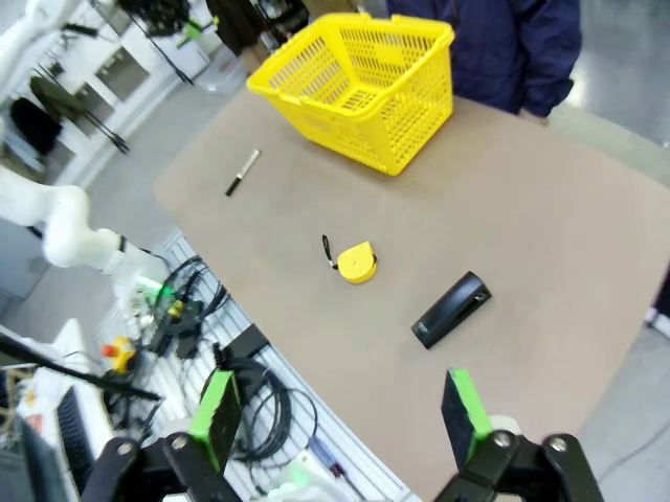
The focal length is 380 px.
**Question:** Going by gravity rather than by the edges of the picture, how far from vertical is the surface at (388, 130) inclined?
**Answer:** 11 degrees

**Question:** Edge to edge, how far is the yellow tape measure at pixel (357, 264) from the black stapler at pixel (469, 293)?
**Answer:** 12.3 cm

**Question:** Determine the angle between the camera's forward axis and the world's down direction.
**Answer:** 39 degrees

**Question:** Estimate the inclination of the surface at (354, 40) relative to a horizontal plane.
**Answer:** 82 degrees

